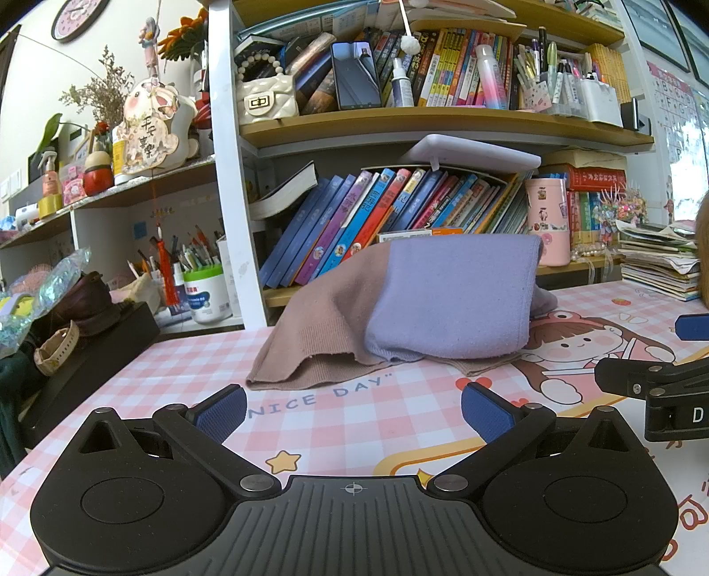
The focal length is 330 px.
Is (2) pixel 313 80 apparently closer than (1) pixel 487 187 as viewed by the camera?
Yes

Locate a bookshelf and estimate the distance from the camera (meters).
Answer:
(421,120), 0.497 meters

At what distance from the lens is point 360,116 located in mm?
463

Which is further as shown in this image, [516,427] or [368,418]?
[368,418]

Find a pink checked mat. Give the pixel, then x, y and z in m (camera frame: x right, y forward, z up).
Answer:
[177, 368], at (-0.238, 0.394, -0.084)

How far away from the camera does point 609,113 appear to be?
44.6cm

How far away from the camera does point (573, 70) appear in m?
0.43

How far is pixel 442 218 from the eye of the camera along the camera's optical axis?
578 millimetres

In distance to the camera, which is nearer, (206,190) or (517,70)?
(517,70)

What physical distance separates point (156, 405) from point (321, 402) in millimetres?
187

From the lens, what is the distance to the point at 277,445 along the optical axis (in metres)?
0.23

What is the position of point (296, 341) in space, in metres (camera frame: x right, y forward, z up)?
(-0.061, 0.342, -0.037)

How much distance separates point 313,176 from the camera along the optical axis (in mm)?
512

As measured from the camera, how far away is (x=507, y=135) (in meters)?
0.57

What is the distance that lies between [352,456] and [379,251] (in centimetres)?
27.2

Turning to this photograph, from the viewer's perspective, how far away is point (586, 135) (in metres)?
0.52

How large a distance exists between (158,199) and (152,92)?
386 millimetres

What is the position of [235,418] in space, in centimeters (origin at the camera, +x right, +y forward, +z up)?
(-5.0, 12.5, -4.6)

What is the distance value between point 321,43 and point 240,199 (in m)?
0.33

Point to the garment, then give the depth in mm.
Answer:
[399,310], 367 mm
